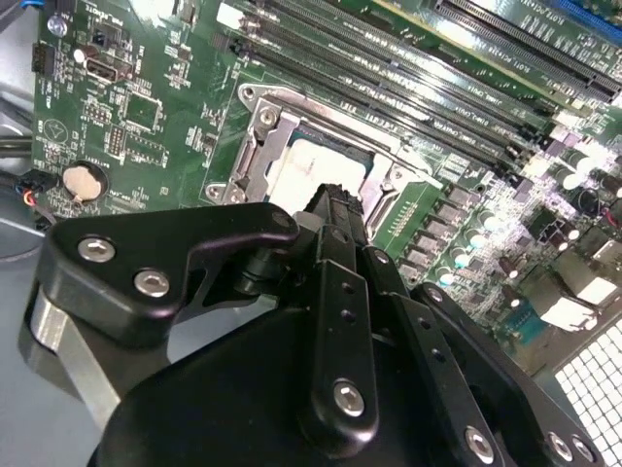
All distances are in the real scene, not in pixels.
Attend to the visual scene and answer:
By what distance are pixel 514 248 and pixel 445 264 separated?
0.039m

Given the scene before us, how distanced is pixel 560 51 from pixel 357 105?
85 mm

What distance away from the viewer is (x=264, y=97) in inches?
6.98

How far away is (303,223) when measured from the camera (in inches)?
4.93

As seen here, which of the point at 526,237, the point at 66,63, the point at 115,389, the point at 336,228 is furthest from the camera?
the point at 526,237

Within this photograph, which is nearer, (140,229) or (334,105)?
(140,229)

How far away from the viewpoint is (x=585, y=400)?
0.193 metres

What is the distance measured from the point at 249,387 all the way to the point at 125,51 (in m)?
0.170

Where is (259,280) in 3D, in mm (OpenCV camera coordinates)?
(-14, 13, 107)

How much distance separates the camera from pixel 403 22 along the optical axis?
0.526 ft

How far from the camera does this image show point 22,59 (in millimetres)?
191

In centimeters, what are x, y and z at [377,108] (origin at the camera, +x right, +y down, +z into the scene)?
(3.2, -5.7, 17.9)

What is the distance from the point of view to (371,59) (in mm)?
168

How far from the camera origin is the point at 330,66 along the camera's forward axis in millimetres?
171

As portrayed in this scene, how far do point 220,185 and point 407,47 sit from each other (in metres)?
0.112

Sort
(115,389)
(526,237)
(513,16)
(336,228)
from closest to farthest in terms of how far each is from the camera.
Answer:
(115,389) → (336,228) → (513,16) → (526,237)

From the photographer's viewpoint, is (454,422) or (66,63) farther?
(66,63)

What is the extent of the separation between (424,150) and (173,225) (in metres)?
0.140

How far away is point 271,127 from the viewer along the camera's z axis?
18.3 cm

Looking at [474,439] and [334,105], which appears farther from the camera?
[334,105]

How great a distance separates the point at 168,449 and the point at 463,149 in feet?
0.589

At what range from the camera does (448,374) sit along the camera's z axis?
0.079 meters

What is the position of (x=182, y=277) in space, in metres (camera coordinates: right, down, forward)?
(-0.024, 0.009, 0.073)
